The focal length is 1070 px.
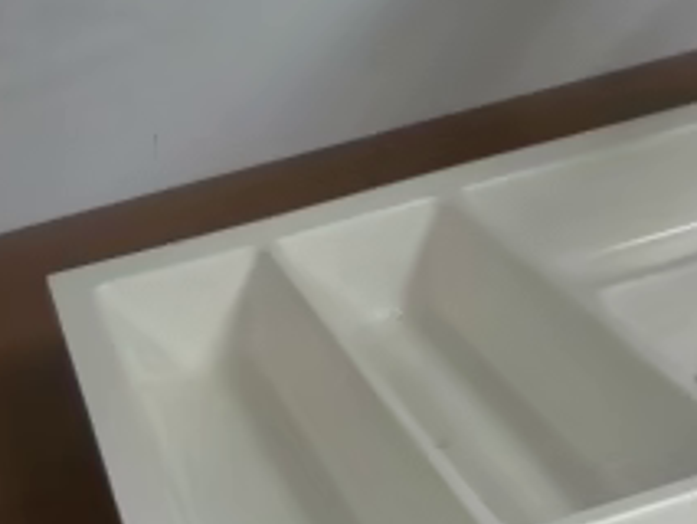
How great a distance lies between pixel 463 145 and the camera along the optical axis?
647 millimetres

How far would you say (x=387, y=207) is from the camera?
0.463m

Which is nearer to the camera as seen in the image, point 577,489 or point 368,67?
point 577,489

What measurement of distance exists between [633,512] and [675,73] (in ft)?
1.557

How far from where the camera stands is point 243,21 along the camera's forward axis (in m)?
0.617

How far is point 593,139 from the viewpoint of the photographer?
1.644 feet

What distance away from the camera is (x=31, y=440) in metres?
0.423

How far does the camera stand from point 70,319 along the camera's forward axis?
0.407 meters

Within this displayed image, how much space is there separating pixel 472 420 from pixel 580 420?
0.146ft

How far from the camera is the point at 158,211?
61.1 centimetres

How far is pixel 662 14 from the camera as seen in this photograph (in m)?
0.727

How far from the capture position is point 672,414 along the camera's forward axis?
343mm

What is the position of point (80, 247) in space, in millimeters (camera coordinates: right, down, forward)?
(-150, -8, 578)

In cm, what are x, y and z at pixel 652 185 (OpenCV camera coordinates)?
(13.3, -3.4, 50.7)

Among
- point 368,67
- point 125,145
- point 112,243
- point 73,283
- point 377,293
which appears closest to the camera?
point 73,283

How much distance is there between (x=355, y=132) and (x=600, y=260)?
216mm

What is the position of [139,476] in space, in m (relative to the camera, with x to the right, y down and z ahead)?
(-0.064, 0.065, 0.317)

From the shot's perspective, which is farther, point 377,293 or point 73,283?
point 377,293

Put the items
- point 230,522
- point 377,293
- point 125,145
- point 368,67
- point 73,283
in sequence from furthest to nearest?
point 368,67 > point 125,145 > point 377,293 > point 73,283 > point 230,522

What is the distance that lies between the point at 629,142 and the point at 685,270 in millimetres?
111

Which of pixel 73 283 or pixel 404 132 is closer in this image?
pixel 73 283

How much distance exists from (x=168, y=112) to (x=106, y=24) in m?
0.064
